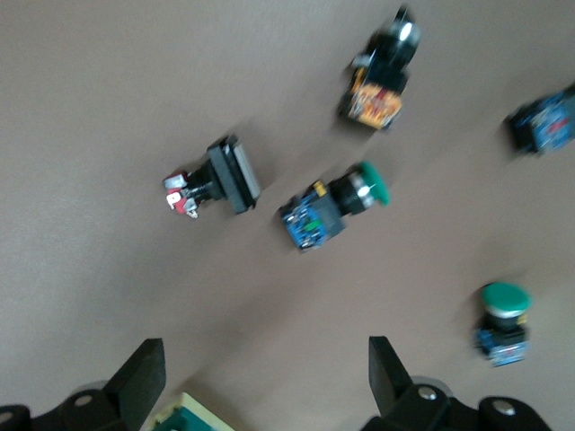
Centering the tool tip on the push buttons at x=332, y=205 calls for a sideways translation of 4 centimetres to the right.
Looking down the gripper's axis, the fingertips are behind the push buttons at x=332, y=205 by 9 centimetres.
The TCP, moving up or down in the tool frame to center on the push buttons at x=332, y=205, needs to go 6 centimetres up.
